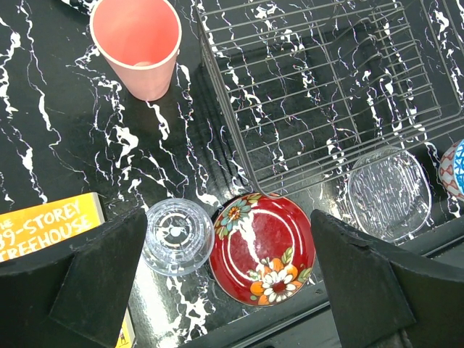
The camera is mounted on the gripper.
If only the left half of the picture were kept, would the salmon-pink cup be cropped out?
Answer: No
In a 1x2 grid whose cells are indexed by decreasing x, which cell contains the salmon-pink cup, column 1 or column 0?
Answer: Column 1
